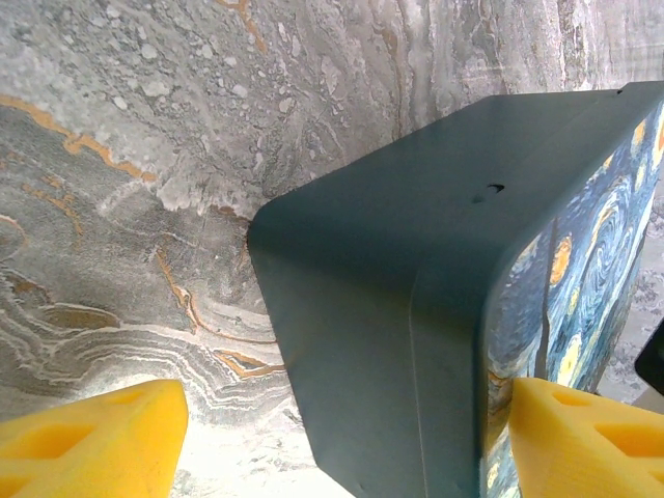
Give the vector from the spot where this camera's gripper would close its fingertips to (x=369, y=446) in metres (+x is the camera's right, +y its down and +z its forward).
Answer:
(0.009, 0.021, 0.022)

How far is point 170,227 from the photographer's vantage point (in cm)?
10.3

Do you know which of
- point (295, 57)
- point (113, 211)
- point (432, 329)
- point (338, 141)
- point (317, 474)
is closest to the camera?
point (432, 329)

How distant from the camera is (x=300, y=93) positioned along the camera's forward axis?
0.123 meters

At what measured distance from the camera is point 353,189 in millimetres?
114

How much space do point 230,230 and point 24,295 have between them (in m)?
0.050

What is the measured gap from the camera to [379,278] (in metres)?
0.078

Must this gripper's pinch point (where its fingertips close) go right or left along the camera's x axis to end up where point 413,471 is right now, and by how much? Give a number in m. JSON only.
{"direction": "right", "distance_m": 0.019}

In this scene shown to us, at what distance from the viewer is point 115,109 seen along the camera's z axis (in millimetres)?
88

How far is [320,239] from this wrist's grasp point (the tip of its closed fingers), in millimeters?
37

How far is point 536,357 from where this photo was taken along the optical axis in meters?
0.094

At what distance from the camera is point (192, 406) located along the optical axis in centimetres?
12.0

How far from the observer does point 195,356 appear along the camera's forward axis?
0.117m

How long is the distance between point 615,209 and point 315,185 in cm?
9.0

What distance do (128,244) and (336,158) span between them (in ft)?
0.240

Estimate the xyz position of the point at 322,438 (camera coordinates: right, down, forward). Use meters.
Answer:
(-0.003, 0.068, 0.146)

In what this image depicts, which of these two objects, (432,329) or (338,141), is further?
(338,141)

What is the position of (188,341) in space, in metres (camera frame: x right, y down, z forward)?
(-0.040, 0.026, 0.114)

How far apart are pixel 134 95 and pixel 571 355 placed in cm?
14.1

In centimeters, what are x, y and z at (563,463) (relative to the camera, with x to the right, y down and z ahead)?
(4.0, 3.6, 6.9)

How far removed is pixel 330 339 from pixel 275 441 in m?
0.071

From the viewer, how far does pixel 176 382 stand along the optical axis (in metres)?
0.090

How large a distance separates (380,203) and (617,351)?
656mm

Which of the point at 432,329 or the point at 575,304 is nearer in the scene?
the point at 432,329

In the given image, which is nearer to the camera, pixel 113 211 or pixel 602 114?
pixel 113 211

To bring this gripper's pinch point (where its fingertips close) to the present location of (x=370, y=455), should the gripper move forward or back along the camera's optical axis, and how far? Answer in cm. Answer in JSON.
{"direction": "forward", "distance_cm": 2.5}

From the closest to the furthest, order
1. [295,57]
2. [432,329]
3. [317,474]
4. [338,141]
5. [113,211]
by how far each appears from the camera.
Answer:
[432,329], [113,211], [295,57], [338,141], [317,474]
